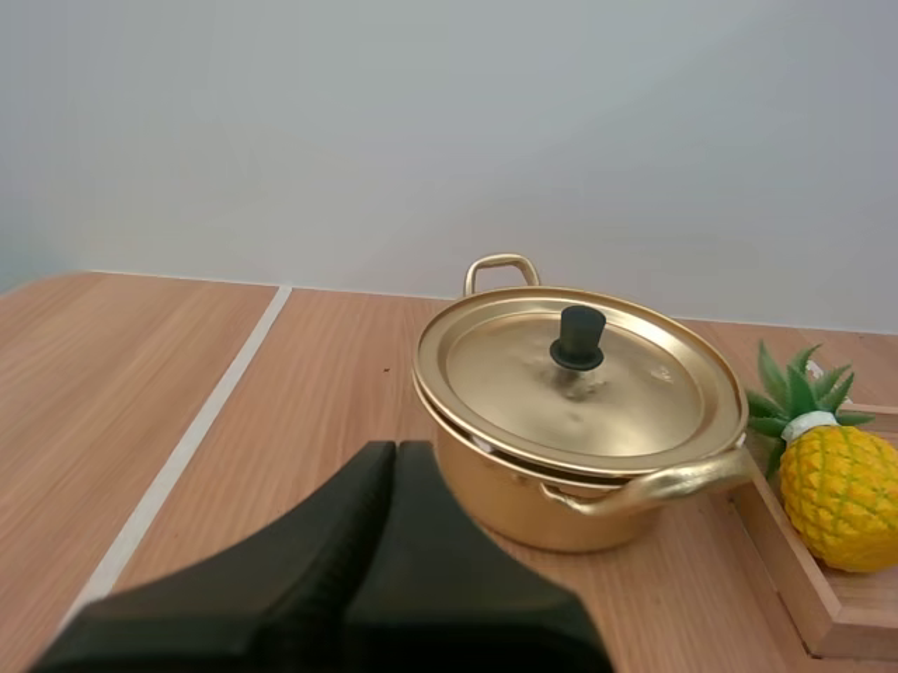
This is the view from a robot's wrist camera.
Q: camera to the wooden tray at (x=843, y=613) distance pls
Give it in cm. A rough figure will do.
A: 23
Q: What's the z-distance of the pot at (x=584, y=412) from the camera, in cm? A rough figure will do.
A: 25
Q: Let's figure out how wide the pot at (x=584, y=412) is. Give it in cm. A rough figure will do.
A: 16
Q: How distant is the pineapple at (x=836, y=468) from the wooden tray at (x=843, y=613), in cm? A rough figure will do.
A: 6
